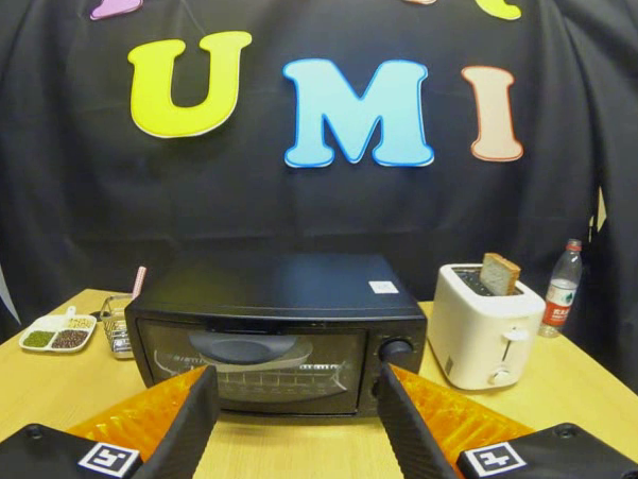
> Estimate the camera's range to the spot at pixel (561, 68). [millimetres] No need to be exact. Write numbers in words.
Six hundred fifty-one millimetres.
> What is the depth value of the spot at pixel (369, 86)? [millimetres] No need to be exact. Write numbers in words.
Seven hundred fifty-six millimetres.
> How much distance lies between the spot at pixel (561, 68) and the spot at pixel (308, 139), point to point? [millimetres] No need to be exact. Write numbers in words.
Seven hundred seventy-five millimetres.
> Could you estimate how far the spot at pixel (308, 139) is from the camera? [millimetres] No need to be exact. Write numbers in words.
Seven hundred seventy-eight millimetres.
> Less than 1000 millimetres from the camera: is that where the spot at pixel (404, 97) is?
Yes.
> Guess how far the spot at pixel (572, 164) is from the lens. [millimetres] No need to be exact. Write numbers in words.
Seven hundred eight millimetres.
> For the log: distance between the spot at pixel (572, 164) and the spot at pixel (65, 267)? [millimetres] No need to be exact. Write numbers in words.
One thousand four hundred seventy-five millimetres.
